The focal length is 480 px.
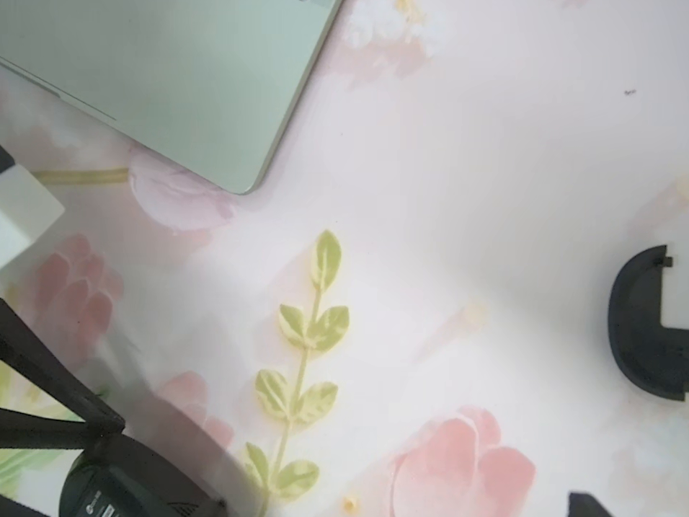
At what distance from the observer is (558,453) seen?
194 mm

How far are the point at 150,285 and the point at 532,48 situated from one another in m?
0.216

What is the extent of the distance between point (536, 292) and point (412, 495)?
0.099 meters

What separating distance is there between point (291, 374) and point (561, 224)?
13.9cm

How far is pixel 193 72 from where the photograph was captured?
0.831 feet

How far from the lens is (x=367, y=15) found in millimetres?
232

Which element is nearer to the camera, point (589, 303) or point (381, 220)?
point (589, 303)

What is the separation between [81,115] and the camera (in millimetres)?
285

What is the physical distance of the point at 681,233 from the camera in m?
0.183

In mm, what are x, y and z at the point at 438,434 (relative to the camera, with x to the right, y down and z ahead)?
(42, 72, 211)

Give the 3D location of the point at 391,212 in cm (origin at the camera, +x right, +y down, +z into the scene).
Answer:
(2.3, -2.0, 22.3)

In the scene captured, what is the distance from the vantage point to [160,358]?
0.849ft

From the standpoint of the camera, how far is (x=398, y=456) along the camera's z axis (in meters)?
0.216

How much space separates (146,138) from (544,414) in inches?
9.01

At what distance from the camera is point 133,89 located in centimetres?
26.6

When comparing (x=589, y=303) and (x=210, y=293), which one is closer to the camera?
(x=589, y=303)

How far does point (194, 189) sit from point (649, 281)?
0.216 m

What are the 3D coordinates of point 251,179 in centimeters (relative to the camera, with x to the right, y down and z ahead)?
(-4.3, -3.6, 23.8)

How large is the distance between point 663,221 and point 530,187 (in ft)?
0.179

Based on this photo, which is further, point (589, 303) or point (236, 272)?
point (236, 272)

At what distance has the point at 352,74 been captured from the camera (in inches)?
9.18
